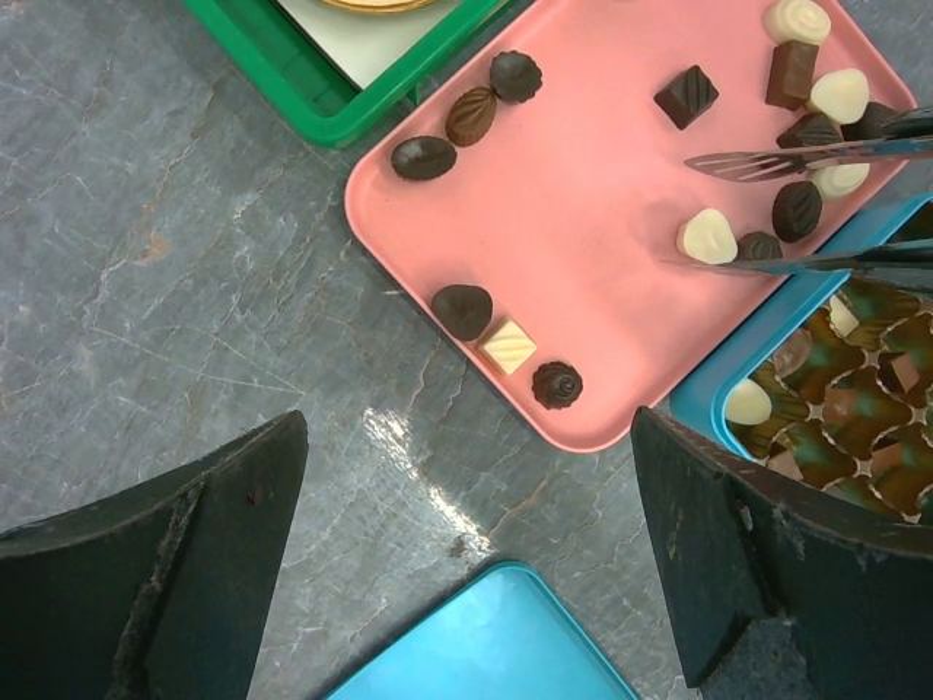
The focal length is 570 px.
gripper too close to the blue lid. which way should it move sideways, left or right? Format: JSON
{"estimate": "left"}
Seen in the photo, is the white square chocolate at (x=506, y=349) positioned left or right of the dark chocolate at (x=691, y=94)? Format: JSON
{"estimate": "left"}
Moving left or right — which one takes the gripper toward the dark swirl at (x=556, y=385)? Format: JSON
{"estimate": "right"}
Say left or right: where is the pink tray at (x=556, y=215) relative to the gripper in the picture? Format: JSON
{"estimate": "right"}
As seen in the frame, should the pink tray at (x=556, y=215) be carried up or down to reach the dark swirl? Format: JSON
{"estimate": "down"}
